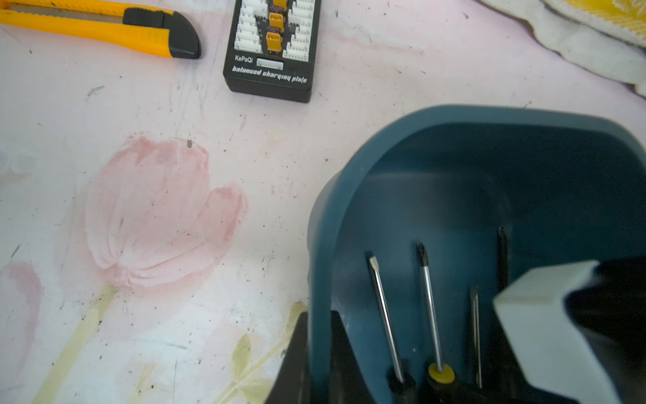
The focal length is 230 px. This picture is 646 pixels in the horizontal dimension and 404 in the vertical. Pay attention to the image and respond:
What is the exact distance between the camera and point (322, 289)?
0.067 metres

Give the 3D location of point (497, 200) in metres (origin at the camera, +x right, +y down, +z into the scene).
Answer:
(0.127, 0.002, 0.161)

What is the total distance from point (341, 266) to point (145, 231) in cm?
14.2

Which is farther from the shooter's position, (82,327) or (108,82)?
(108,82)

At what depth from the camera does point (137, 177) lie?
0.169 metres

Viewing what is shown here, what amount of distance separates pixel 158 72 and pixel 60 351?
19.7 cm

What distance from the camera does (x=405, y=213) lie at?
154 mm

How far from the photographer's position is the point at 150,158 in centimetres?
17.2

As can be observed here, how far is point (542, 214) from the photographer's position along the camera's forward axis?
14.6 cm

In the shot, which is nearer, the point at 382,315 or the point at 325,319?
the point at 325,319

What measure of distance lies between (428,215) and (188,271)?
17.3 cm

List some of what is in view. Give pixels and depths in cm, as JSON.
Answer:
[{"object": "screwdriver", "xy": [441, 374], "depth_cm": 14.7}, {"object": "black charging plate", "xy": [271, 70], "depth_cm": 17.1}, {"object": "yellow utility knife", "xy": [104, 28], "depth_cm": 17.0}]

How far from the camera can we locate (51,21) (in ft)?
0.553

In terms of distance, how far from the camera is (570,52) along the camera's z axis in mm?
208

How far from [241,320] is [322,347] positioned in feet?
0.381

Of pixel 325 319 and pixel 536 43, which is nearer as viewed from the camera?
pixel 325 319

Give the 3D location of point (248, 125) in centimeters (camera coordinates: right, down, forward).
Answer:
(-5.7, -5.4, 18.1)

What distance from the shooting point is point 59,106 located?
17.2 cm
